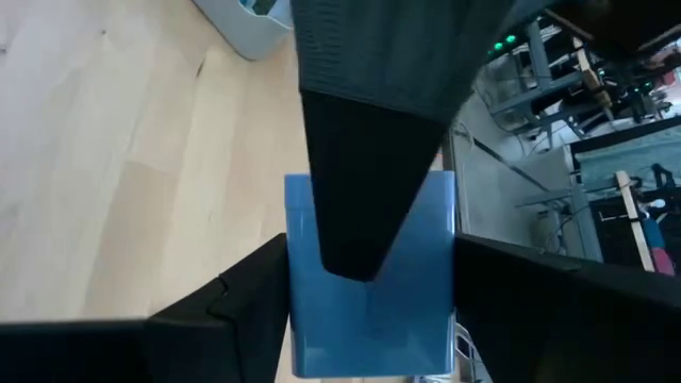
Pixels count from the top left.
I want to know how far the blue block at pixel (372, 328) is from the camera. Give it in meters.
Approximately 0.094 meters.
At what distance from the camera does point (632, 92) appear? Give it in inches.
Approximately 119.0 inches.
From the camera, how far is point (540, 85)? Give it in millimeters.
Approximately 3178 millimeters.
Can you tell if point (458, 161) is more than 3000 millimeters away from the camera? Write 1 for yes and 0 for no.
0
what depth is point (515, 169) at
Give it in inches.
Approximately 134.6 inches.
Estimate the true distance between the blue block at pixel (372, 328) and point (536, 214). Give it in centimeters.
Approximately 386.1 centimeters.
